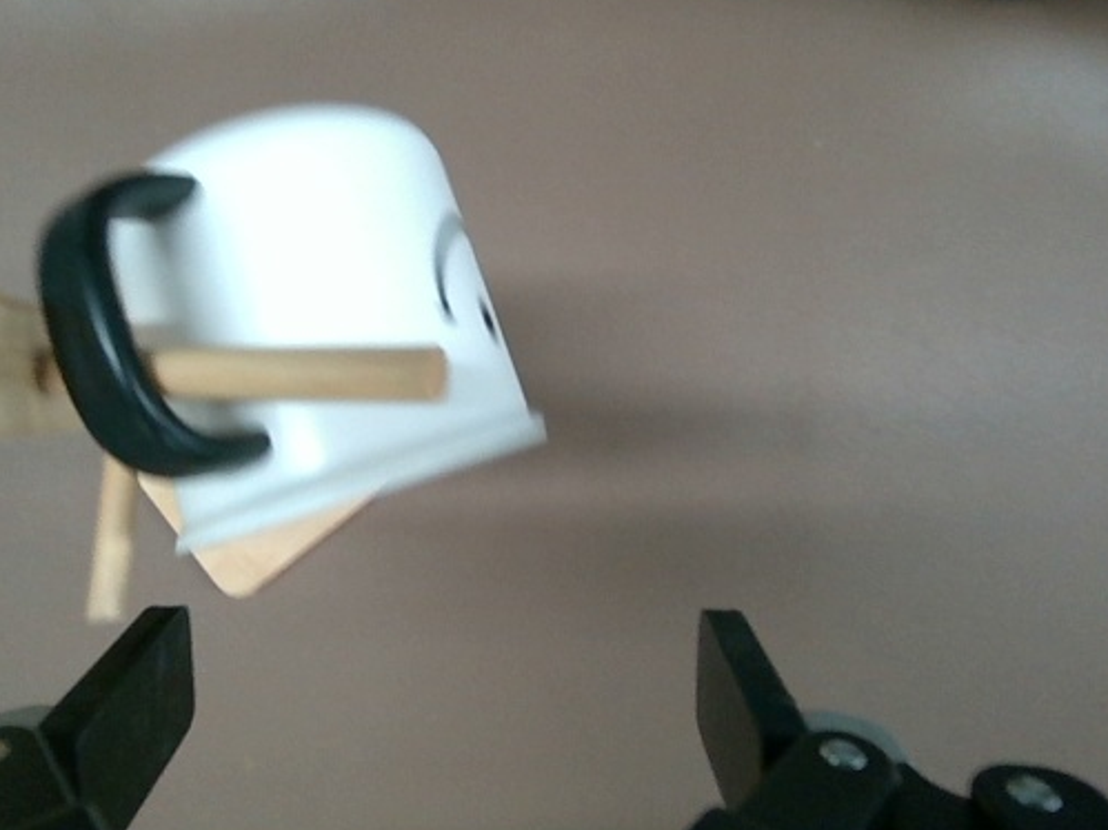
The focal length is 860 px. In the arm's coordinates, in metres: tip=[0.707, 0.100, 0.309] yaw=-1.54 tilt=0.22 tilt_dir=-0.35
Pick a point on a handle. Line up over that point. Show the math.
Handle: at (121, 405)
Spot straight below the gripper: (438, 508)
Gap right in the picture ≈ -0.058 m
Gap up in the picture ≈ 0.049 m
Picture right, in the arm's axes = (cos(yaw), sin(yaw)) = (cos(-1.54), sin(-1.54)) = (0.031, -1.000)
Picture up, in the arm's axes = (-sin(yaw), cos(yaw)) = (1.000, 0.031)
Move = gap right × picture right + gap up × picture up = -0.058 × (0.031, -1.000) + 0.049 × (1.000, 0.031) = (0.047, 0.060) m
Target = tip + move = (0.707, 0.100) + (0.047, 0.060) = (0.754, 0.160) m
Length of the move = √(0.047² + 0.060²) = 0.076 m
Lined up to begin with (within 0.02 m)? 0.076 ≥ 0.02, so no
